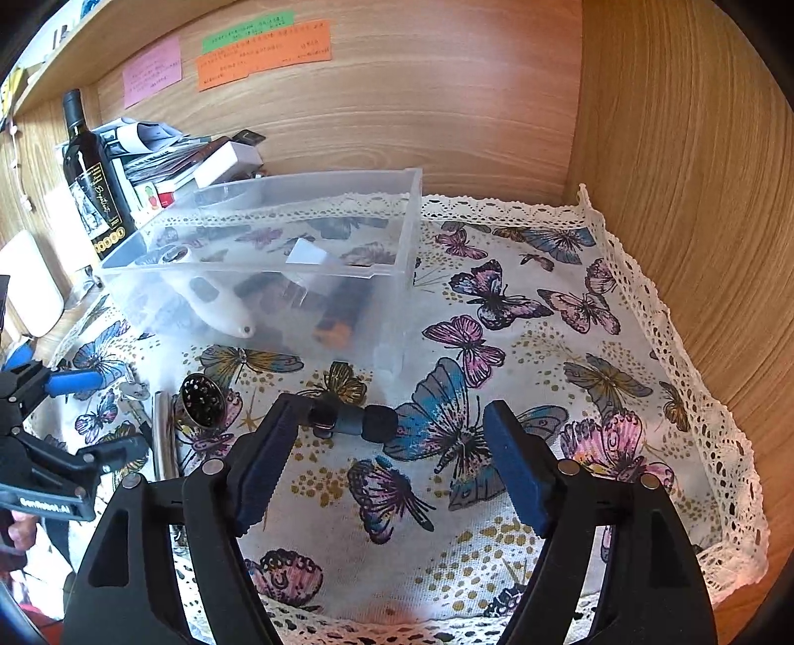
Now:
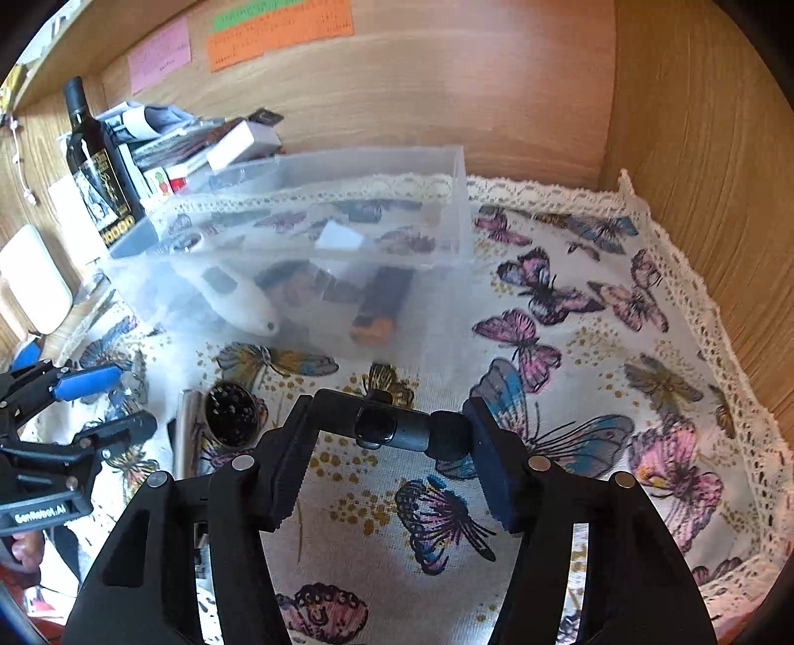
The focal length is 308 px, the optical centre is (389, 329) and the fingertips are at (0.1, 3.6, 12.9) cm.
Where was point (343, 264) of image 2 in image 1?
[310, 276]
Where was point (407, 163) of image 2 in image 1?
[375, 184]
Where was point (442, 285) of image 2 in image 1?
[395, 295]
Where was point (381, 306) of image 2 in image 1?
[342, 313]
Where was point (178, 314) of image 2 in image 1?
[167, 320]
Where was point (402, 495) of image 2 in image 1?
[353, 473]
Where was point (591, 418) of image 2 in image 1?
[527, 409]
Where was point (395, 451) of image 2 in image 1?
[347, 436]
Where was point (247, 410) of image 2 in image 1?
[214, 399]
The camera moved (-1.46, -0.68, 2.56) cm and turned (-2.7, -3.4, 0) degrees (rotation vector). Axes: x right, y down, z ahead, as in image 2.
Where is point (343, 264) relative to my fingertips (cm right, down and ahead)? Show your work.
Match in image 1: (310, 276)
Lens distortion: too large to triangulate
Depth: about 11.4 cm
Right of the camera = (x - centre x) * depth / focal length = (343 - 389) * 11.4 / 308 = -1.7 cm
Down from the camera = (y - centre y) * depth / focal length = (264 - 329) * 11.4 / 308 = -2.4 cm
From the fingertips = (right, down, depth) - fingertips = (-1.7, -2.4, 11.4) - (0.1, 3.6, 12.9) = (-1.8, -6.0, -1.5) cm
Between the fingers? no
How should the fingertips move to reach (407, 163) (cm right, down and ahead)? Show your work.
Match in image 1: (375, 184)
Lens distortion: too large to triangulate
Depth: about 23.0 cm
Right of the camera: about 1.5 cm
Down from the camera: about -13.8 cm
From the fingertips = (right, down, depth) - fingertips = (1.5, -13.8, 23.0) - (0.1, 3.6, 12.9) = (1.4, -17.4, 10.1) cm
Between the fingers? no
